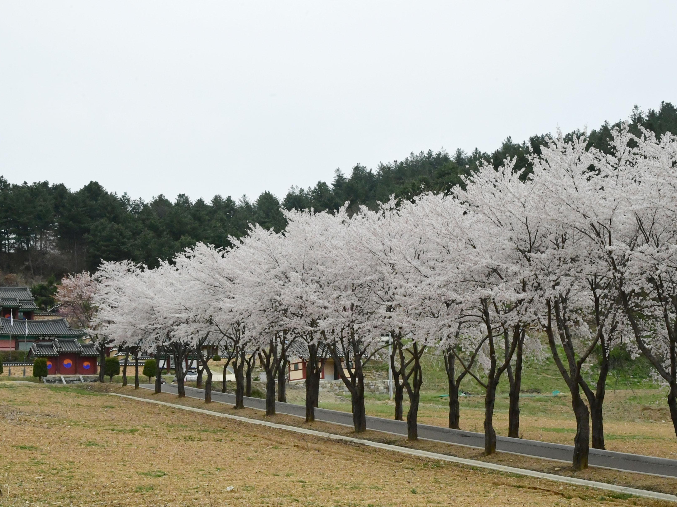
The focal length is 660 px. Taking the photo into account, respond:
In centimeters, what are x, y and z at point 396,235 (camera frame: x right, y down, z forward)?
(203, -63, 2284)

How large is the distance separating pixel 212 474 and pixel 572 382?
9362mm

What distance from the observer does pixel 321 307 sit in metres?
23.8

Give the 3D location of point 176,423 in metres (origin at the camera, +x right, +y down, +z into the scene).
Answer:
(-6.56, 6.89, 26.67)

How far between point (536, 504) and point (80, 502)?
824cm

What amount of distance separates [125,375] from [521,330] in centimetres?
4277

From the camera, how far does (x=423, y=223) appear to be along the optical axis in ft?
68.2

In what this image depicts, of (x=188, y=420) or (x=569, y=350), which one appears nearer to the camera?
(x=569, y=350)

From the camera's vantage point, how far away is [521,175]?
143ft

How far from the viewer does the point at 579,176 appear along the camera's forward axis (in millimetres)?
16048

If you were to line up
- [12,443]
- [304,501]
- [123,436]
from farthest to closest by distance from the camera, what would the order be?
[123,436], [12,443], [304,501]

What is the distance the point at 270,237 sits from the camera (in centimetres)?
2905

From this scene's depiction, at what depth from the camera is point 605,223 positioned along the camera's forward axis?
1572 centimetres

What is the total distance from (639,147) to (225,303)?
726 inches

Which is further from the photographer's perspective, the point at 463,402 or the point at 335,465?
the point at 463,402

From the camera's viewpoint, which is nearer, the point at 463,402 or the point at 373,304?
the point at 373,304

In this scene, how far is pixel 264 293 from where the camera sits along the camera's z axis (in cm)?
2652

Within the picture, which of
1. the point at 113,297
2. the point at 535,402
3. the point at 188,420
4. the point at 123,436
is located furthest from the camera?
the point at 113,297

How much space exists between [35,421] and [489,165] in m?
17.4

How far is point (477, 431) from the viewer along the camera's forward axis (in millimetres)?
25782

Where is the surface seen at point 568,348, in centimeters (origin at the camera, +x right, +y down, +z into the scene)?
(598, 248, 1711)

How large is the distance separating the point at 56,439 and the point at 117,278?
133ft

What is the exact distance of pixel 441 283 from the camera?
17.9m
